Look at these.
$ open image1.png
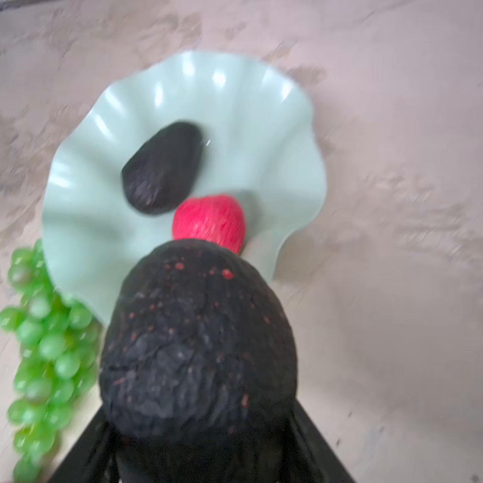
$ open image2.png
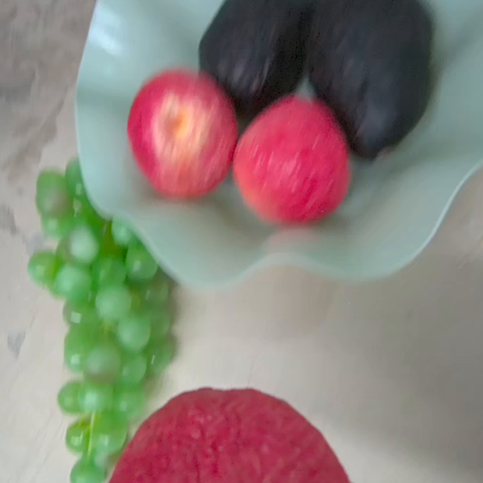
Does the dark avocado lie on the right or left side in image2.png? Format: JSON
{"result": "right"}
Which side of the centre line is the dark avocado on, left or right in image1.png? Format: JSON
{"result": "left"}
